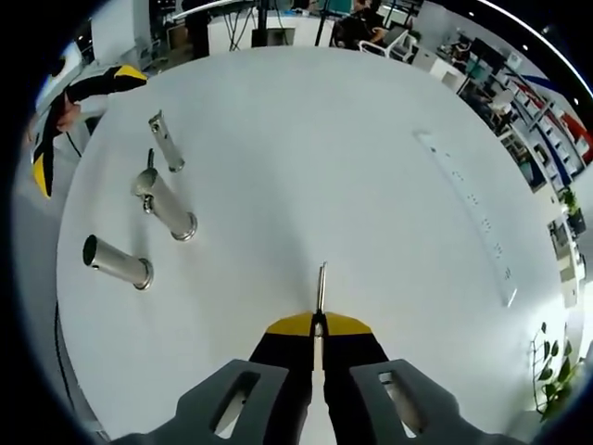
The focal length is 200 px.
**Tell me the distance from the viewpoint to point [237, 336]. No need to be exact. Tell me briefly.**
The camera sees point [237, 336] at a depth of 12 centimeters.

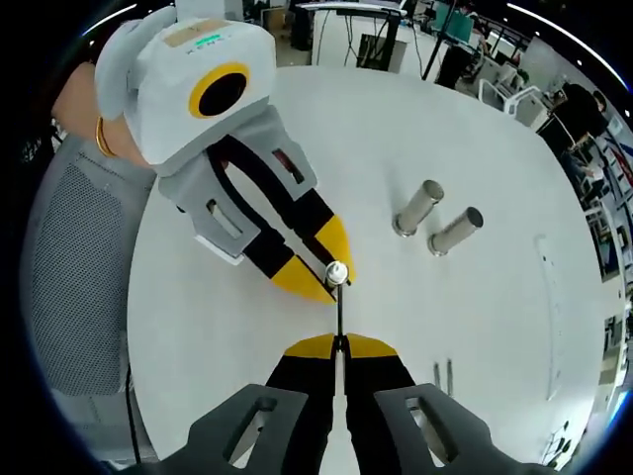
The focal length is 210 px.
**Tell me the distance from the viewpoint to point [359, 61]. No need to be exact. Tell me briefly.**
The camera sees point [359, 61] at a depth of 160 centimeters.

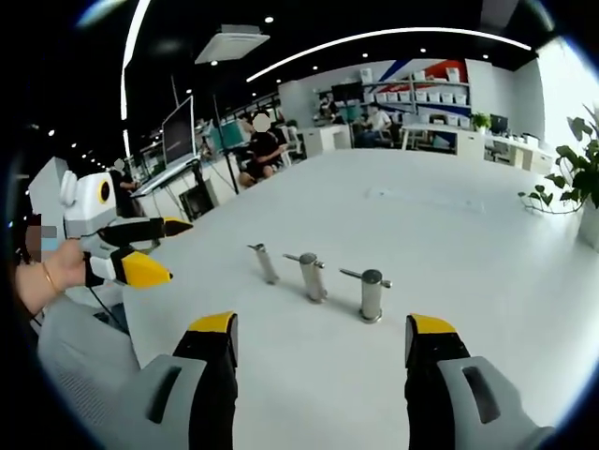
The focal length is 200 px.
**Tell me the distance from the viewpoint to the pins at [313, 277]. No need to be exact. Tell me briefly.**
The camera sees the pins at [313, 277] at a depth of 21 centimeters.

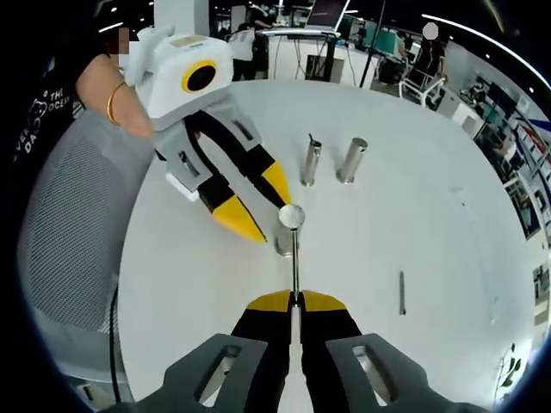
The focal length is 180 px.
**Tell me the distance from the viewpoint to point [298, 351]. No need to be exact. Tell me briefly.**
The camera sees point [298, 351] at a depth of 13 centimeters.

